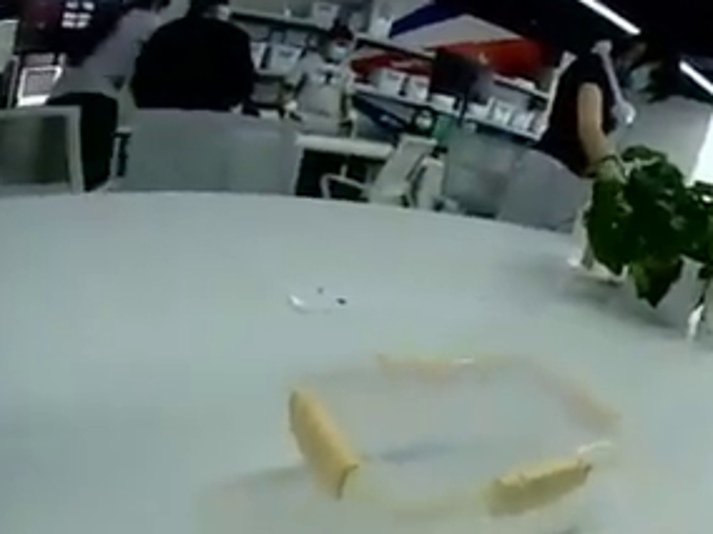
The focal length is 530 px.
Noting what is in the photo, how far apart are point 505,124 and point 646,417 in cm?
564.8

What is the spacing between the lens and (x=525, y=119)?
5.690m

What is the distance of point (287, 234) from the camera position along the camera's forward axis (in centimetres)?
84.8

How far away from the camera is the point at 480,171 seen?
2347mm

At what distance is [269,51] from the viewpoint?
5.305m

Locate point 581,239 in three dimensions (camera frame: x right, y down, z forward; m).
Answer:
(0.463, -0.071, 1.053)

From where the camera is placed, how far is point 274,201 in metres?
1.092

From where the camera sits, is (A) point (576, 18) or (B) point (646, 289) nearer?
(B) point (646, 289)

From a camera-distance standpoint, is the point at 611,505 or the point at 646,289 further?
the point at 646,289

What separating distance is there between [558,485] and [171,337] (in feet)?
1.135

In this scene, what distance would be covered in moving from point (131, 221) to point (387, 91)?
5.339 meters

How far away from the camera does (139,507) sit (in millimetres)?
250

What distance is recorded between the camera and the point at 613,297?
2.937 ft

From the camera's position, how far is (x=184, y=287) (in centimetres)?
56.1

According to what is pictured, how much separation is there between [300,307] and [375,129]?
547.6cm

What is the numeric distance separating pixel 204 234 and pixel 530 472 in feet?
2.161

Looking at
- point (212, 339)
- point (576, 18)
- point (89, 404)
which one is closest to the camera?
point (89, 404)

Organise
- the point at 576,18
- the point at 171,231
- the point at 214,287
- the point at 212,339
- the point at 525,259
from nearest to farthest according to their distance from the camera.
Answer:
1. the point at 212,339
2. the point at 214,287
3. the point at 171,231
4. the point at 525,259
5. the point at 576,18

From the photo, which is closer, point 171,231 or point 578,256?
point 171,231

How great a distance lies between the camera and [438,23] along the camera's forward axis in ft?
18.763

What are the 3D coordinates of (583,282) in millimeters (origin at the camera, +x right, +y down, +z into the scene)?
(430, 18, 957)

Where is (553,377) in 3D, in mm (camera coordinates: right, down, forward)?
(128, 70, 324)

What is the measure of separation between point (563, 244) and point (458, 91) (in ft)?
11.007
